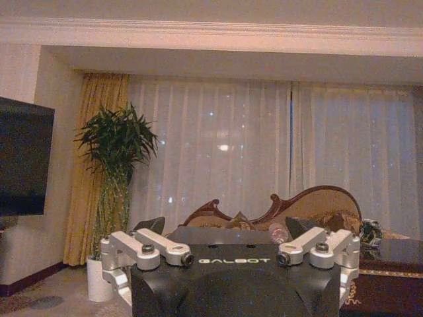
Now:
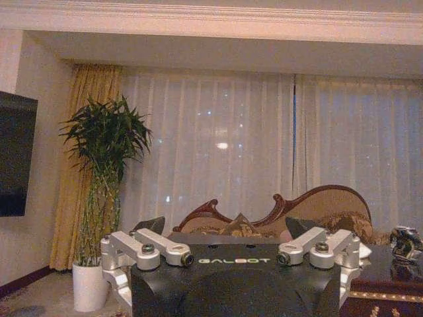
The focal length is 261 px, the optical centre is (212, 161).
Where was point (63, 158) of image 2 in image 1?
[77, 162]
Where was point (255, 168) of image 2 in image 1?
[254, 169]
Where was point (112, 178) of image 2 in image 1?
[121, 180]
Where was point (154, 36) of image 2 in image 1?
[160, 49]
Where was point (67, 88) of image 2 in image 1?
[78, 96]
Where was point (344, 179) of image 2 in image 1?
[336, 180]
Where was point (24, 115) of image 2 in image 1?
[42, 123]
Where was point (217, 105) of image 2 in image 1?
[219, 110]
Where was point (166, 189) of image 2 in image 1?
[170, 190]
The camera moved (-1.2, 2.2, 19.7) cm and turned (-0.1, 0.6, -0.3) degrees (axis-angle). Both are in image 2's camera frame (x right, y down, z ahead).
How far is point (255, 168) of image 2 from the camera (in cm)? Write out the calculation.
Same point in image 1: (254, 169)
Lens distortion: small
With the camera's turn undone = (254, 169) rotated by (0.1, -0.6, 0.3) degrees = (251, 169)
Parallax in x = 251 - 255 = -4 px, too small to triangulate
Depth: about 298.5 cm
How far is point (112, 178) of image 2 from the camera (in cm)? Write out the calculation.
Same point in image 1: (121, 180)
Lens distortion: small
With the camera's turn undone = (121, 180) rotated by (0.1, -0.6, 0.3) degrees = (118, 179)
Parallax in x = 118 - 112 = 6 px, too small to triangulate
Depth: about 225.9 cm
